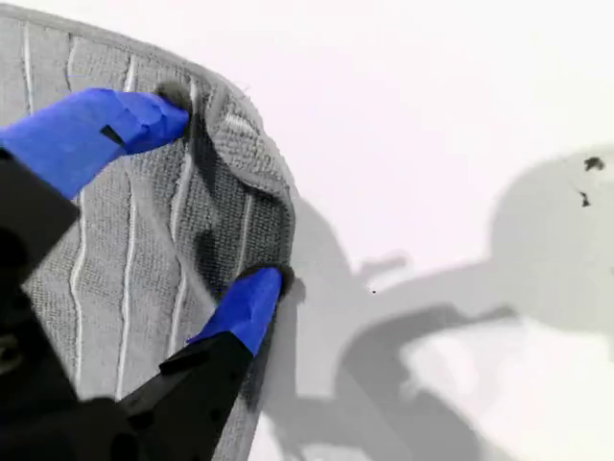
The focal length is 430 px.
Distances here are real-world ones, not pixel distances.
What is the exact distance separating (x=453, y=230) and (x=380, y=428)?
0.264 ft

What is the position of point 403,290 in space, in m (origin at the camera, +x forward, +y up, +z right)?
(0.142, -0.020, 0.030)

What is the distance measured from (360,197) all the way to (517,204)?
0.150ft

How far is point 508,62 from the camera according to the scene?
11.4 centimetres

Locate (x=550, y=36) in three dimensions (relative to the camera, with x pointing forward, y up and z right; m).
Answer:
(0.109, 0.049, 0.060)

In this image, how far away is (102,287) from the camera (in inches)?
6.94

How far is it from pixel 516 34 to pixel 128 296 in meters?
0.159

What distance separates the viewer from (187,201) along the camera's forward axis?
0.153 m

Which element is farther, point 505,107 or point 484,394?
point 484,394

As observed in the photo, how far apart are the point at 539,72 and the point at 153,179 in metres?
0.125

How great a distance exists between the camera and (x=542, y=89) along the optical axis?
11.2cm

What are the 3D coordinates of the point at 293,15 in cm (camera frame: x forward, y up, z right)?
(13.4, 6.6, -0.5)

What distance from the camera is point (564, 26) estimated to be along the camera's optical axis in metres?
0.107

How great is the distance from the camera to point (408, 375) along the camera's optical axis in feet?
0.492

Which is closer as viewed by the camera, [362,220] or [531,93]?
[531,93]

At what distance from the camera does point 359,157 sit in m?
0.137

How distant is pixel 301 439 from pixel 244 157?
11.6cm

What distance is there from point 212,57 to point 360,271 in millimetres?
89

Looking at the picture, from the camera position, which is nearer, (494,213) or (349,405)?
(494,213)

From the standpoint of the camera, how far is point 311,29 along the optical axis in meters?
0.133

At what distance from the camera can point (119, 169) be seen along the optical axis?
0.159 metres
